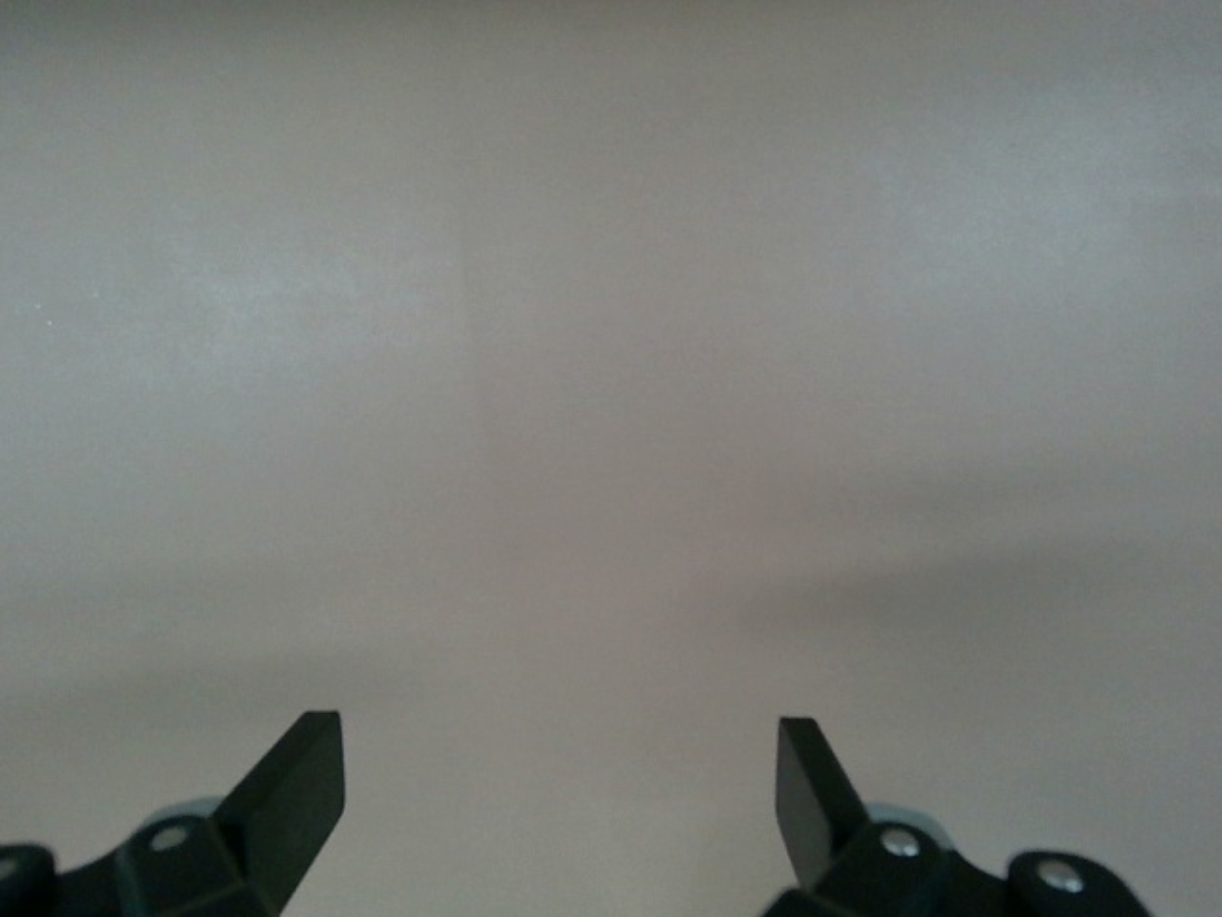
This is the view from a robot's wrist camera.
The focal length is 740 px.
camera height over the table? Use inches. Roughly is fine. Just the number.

21

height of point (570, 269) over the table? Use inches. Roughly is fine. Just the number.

0

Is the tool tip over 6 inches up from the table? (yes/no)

yes

